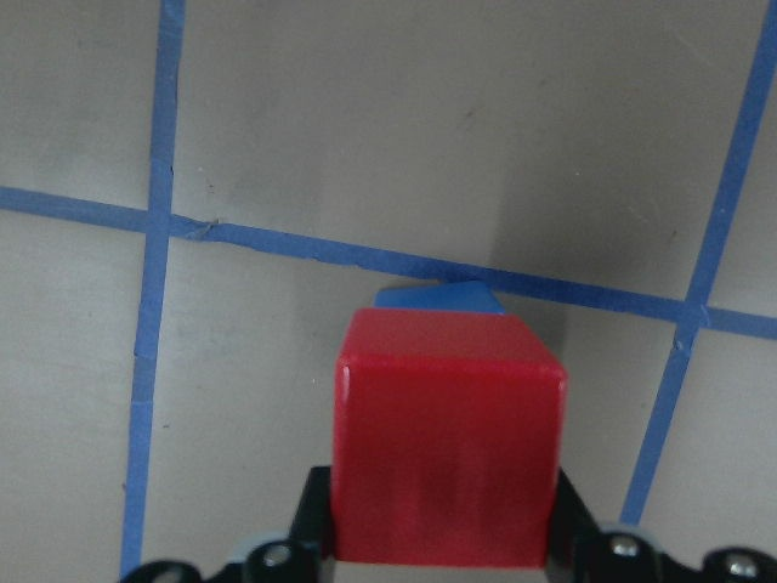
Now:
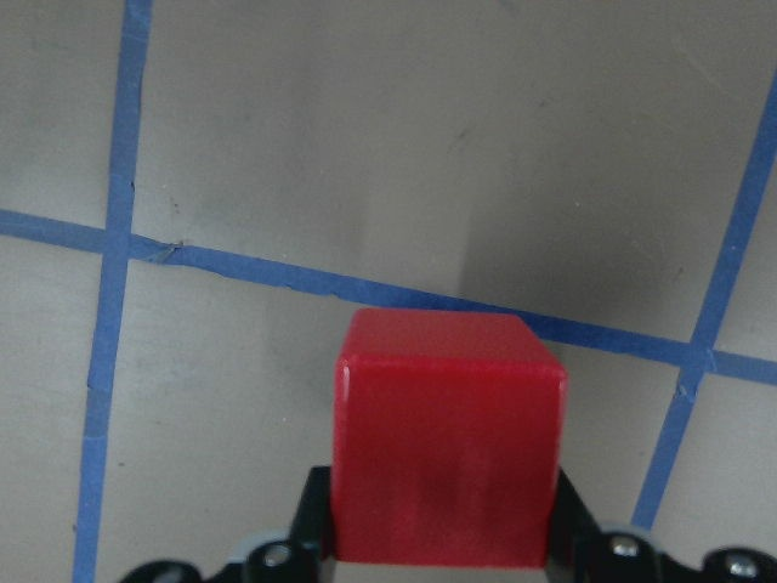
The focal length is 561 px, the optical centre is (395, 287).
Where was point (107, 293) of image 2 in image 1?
[150, 269]
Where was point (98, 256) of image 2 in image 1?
[142, 235]
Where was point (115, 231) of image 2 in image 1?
[157, 211]
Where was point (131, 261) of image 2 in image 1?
[172, 239]
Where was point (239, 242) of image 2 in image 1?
[269, 218]
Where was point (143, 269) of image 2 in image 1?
[183, 245]
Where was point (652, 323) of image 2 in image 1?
[649, 283]
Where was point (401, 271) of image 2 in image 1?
[417, 241]
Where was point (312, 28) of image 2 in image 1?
[331, 20]
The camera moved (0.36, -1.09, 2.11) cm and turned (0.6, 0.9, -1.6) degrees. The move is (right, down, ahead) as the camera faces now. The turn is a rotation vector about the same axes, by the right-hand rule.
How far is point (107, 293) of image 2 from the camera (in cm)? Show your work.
In image 1: (150, 269)
Lens distortion: small
Corrected for the turn = (150, 269) rotated by (-0.6, -0.9, 1.6) degrees = (140, 268)
Disparity in x = 140 - 107 = 33 px
Pixels from centre = 140 - 395 = -255 px
Depth = (focal length * move right - pixels from centre * move ahead) / disparity = (561 * 0.36 - (-255) * 2.11) / 33 = (201.96 - (-538.05)) / 33 = 740.01 / 33 = 22.4 cm
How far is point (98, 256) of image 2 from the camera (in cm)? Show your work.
In image 1: (142, 235)
Lens distortion: small
Corrected for the turn = (142, 235) rotated by (-0.6, -0.9, 1.6) degrees = (133, 233)
Disparity in x = 133 - 98 = 35 px
Pixels from centre = 133 - 395 = -262 px
Depth = (focal length * move right - pixels from centre * move ahead) / disparity = (561 * 0.36 - (-262) * 2.11) / 35 = (201.96 - (-552.82)) / 35 = 754.78 / 35 = 21.6 cm
